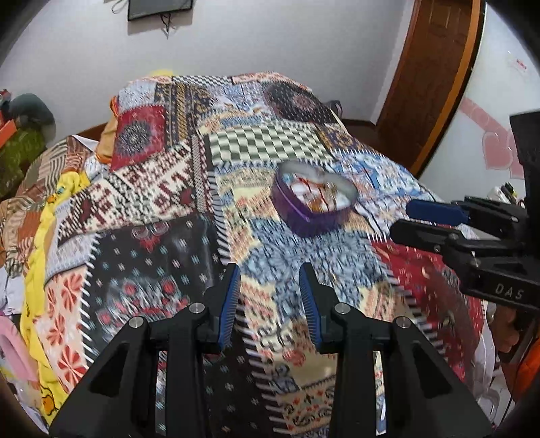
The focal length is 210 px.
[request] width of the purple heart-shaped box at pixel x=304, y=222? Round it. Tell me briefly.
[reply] Roughly 9 cm.
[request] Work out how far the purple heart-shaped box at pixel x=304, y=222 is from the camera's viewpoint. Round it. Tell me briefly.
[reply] Maybe 19 cm.
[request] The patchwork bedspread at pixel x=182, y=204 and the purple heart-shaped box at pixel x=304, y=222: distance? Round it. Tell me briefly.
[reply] ~15 cm
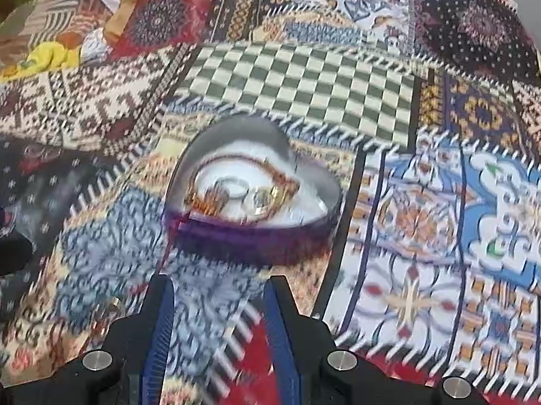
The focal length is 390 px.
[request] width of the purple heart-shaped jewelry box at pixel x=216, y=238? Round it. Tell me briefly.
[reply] Roughly 10 cm.
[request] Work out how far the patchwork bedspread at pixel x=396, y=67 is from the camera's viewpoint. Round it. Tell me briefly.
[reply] Maybe 33 cm.
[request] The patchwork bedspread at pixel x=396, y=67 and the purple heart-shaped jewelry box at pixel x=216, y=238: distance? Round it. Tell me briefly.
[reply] ~26 cm
